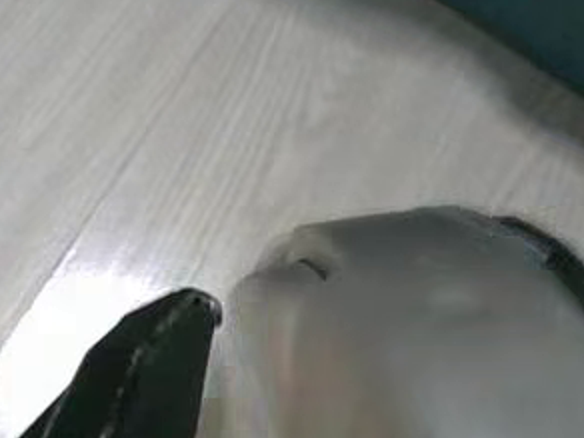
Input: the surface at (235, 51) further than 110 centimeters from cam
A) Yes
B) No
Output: B)
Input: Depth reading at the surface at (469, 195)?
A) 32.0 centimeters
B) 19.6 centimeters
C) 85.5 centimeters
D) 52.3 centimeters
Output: D)
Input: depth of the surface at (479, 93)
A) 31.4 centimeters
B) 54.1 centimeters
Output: B)
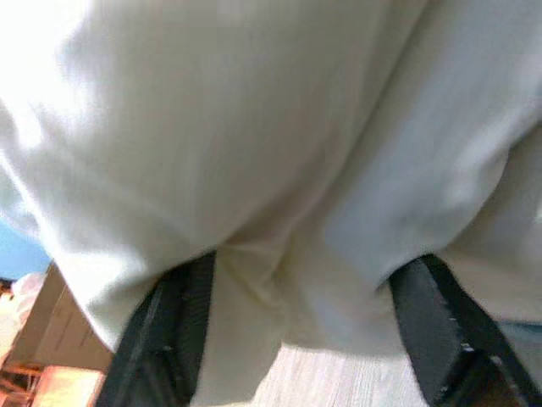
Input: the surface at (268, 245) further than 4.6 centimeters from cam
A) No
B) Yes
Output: B)
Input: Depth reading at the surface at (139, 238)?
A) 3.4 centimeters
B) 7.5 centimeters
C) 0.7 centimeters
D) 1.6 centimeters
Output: B)
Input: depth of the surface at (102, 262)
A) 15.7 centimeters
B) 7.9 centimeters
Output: B)
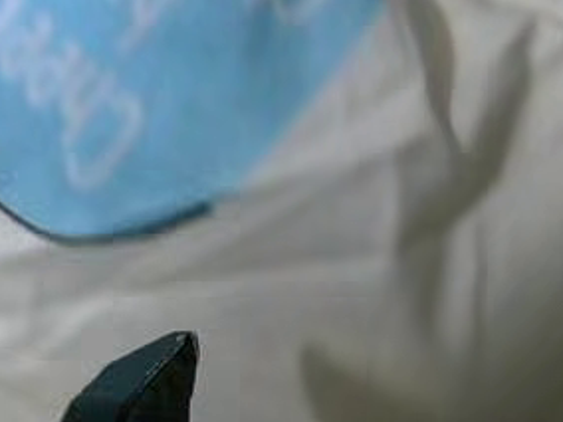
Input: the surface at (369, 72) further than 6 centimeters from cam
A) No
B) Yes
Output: B)
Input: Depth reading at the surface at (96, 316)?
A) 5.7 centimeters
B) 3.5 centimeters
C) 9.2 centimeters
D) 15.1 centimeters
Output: D)
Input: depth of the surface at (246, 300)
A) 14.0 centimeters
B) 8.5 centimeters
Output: A)
